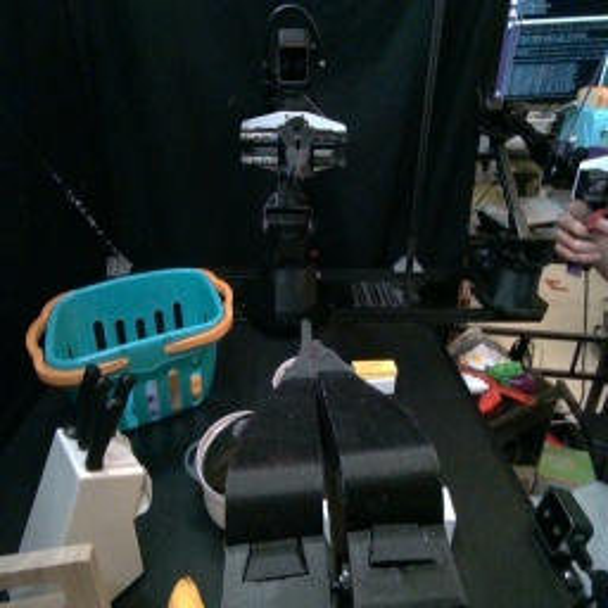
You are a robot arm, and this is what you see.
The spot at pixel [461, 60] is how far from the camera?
76.4 cm from the camera.

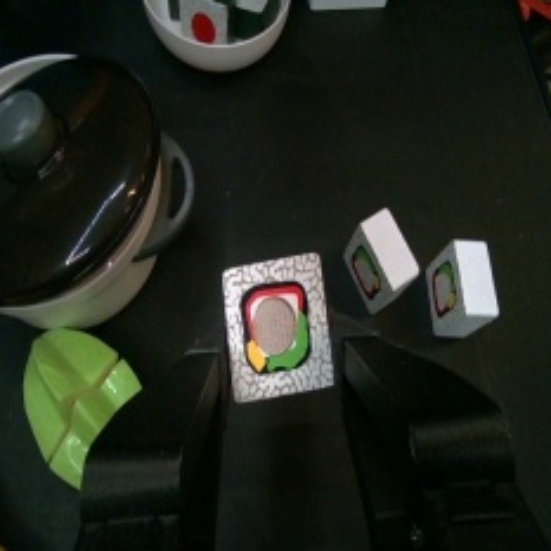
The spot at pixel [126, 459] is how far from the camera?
7.0 cm from the camera.

